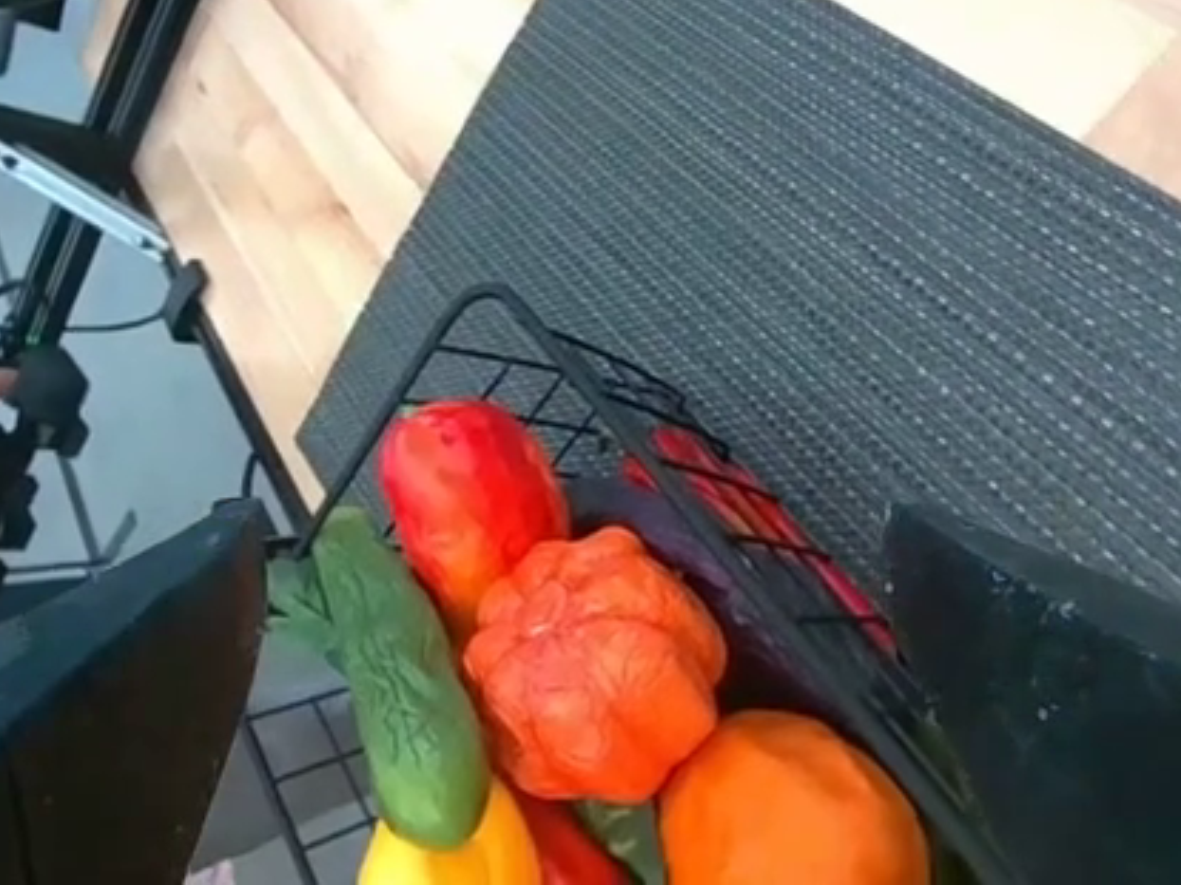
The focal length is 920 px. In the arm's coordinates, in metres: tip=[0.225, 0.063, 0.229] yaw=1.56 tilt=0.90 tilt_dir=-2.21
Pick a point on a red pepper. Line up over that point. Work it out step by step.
Red pepper: at (473, 496)
Where the gripper would land: (1109, 508)
Offset right in the image ≈ -0.151 m
Offset up in the image ≈ 0.003 m
Image right, in the arm's axes = (cos(yaw), sin(yaw)) = (cos(1.56), sin(1.56)) = (0.011, 1.000)
Image up, in the arm's axes = (-sin(yaw), cos(yaw)) = (-1.000, 0.011)
Move = offset right × image right + offset up × image up = -0.151 × (0.011, 1.000) + 0.003 × (-1.000, 0.011) = (-0.005, -0.151) m
Target = tip + move = (0.225, 0.063) + (-0.005, -0.151) = (0.220, -0.088) m
Distance to move = √((-0.005)² + (-0.151)²) = 0.151 m
Lined up before moving (within 0.02 m)? 0.151 ≥ 0.02, so no
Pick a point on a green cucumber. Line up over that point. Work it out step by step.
Green cucumber: at (416, 690)
Where the gripper would land: (1109, 508)
Offset right in the image ≈ -0.138 m
Offset up in the image ≈ -0.051 m
Image right, in the arm's axes = (cos(yaw), sin(yaw)) = (cos(1.56), sin(1.56)) = (0.011, 1.000)
Image up, in the arm's axes = (-sin(yaw), cos(yaw)) = (-1.000, 0.011)
Move = offset right × image right + offset up × image up = -0.138 × (0.011, 1.000) + (-0.051) × (-1.000, 0.011) = (0.049, -0.139) m
Target = tip + move = (0.225, 0.063) + (0.049, -0.139) = (0.274, -0.076) m
Distance to move = √(0.049² + (-0.139)²) = 0.147 m
Lined up before moving (within 0.02 m)? 0.147 ≥ 0.02, so no
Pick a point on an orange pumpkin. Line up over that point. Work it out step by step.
Orange pumpkin: at (596, 653)
Where the gripper would land: (1109, 508)
Offset right in the image ≈ -0.098 m
Offset up in the image ≈ -0.040 m
Image right, in the arm's axes = (cos(yaw), sin(yaw)) = (cos(1.56), sin(1.56)) = (0.011, 1.000)
Image up, in the arm's axes = (-sin(yaw), cos(yaw)) = (-1.000, 0.011)
Move = offset right × image right + offset up × image up = -0.098 × (0.011, 1.000) + (-0.040) × (-1.000, 0.011) = (0.039, -0.098) m
Target = tip + move = (0.225, 0.063) + (0.039, -0.098) = (0.264, -0.035) m
Distance to move = √(0.039² + (-0.098)²) = 0.105 m
Lined up before moving (within 0.02 m)? 0.105 ≥ 0.02, so no
